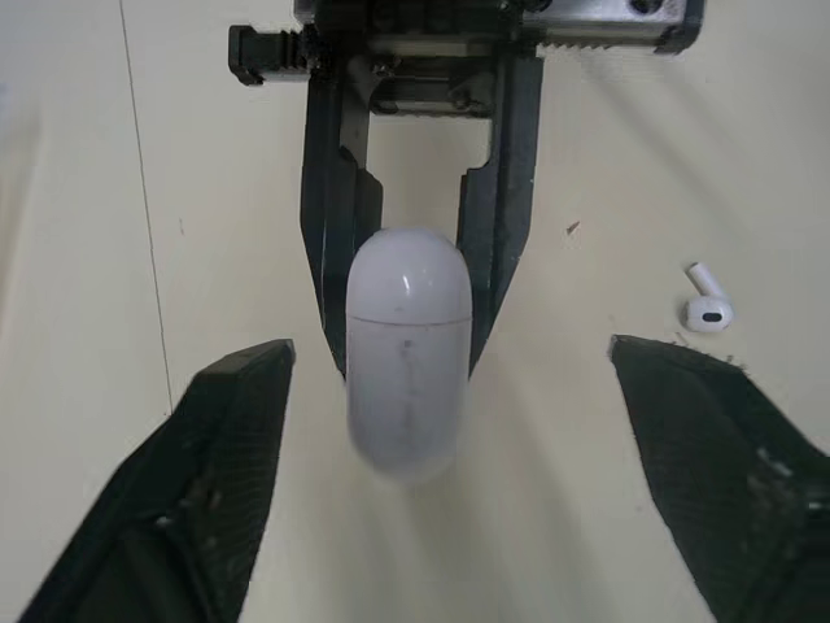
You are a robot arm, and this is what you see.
<question>If the rounded lid were nudged slightly leftward in the image, would it get farther sideways from the earbud at <710, 312>?</question>
<answer>Yes</answer>
<question>If a photographer sorted just the earbud at <710, 312> and the rounded lid into near and far layers, would the rounded lid go in the foreground or the background?</question>
<answer>The foreground</answer>
<question>Suppose a radar at the camera lens pinged once. Would the echo off the earbud at <710, 312> arrive after the echo off the rounded lid?</question>
<answer>Yes</answer>
<question>Would a robot that believes the rounded lid is further right than the earbud at <710, 312> in this view be mistaken?</question>
<answer>Yes</answer>
